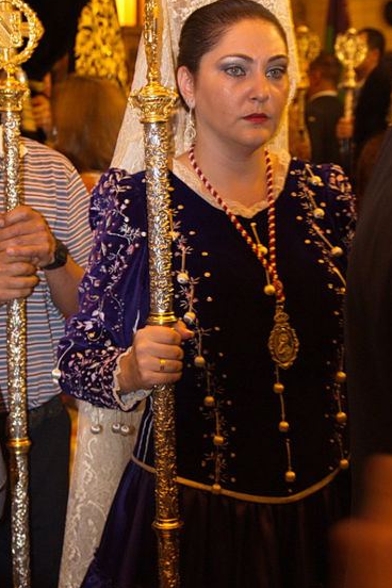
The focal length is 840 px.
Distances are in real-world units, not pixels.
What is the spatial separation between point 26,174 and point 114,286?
548mm

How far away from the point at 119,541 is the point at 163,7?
1.33m

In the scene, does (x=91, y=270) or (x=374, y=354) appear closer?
(x=374, y=354)

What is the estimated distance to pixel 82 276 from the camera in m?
2.14

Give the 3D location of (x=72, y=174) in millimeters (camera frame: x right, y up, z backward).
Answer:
(-347, 338, -2366)

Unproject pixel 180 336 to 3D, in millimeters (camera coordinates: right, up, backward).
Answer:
(-31, -83, -1693)

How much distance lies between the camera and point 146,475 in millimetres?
1987

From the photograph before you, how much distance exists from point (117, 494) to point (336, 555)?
0.53 m

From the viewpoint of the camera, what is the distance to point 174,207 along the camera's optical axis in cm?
195

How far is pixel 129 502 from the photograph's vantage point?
2011mm

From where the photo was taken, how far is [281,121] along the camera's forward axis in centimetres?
230

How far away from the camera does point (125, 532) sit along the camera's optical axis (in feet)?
6.56

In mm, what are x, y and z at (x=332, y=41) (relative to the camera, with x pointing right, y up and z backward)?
(1264, 2337, -7581)

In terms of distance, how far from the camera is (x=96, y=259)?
6.29ft

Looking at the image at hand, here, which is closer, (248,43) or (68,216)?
(248,43)

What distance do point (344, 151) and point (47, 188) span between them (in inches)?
119

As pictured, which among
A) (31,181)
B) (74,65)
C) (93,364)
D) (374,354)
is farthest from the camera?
(74,65)

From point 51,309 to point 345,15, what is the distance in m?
5.63

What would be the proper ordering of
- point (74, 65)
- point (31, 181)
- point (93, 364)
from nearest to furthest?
point (93, 364)
point (31, 181)
point (74, 65)

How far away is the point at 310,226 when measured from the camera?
6.62 ft

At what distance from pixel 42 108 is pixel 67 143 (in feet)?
3.52

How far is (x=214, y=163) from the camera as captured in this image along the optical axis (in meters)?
1.99
